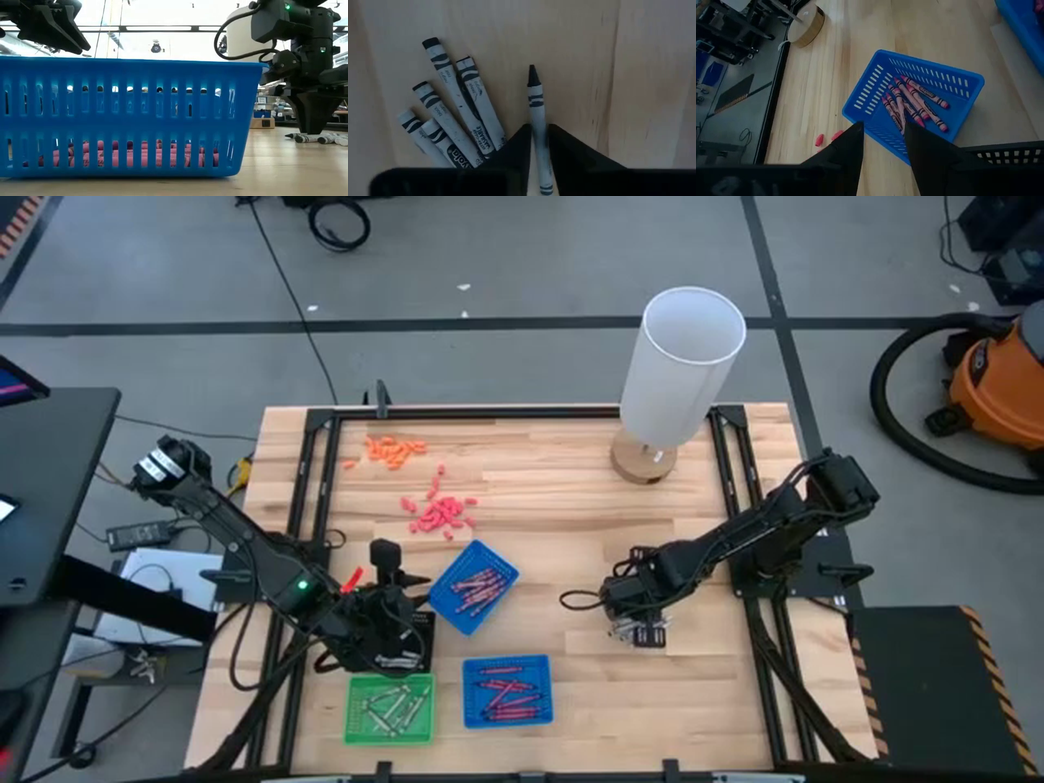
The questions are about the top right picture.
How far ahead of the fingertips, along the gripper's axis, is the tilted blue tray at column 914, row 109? About 13.8 centimeters, forward only.
